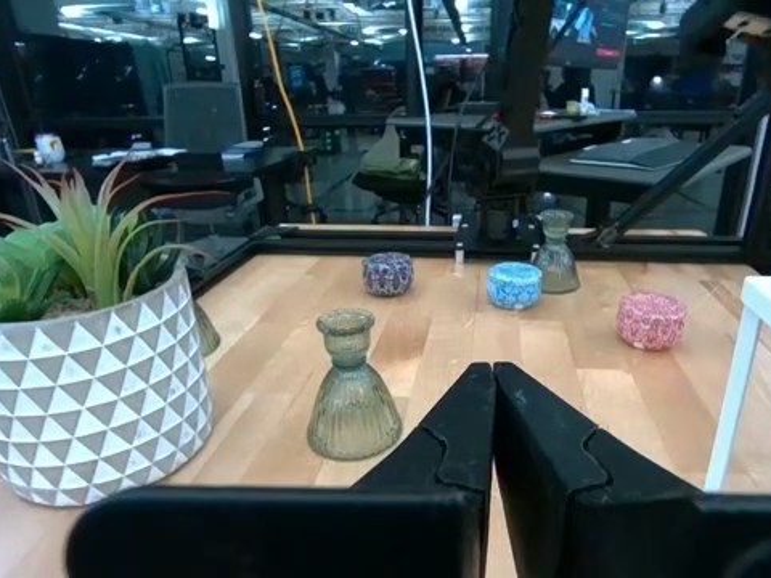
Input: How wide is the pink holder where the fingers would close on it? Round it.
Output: 0.06 m
